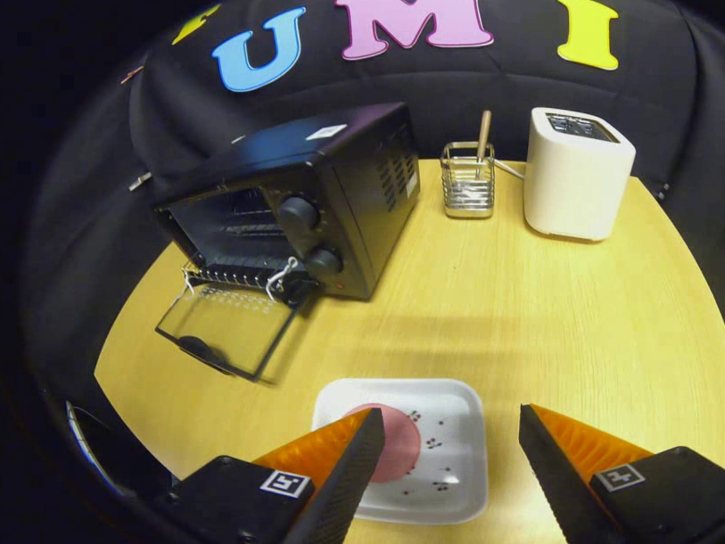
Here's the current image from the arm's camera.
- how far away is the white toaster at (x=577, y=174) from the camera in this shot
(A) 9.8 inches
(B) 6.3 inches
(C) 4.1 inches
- A
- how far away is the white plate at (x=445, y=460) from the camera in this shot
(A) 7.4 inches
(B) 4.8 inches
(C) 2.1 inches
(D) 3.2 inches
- A
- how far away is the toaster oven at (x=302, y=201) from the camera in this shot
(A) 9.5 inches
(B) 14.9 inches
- A
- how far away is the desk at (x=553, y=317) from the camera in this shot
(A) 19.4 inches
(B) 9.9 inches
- B
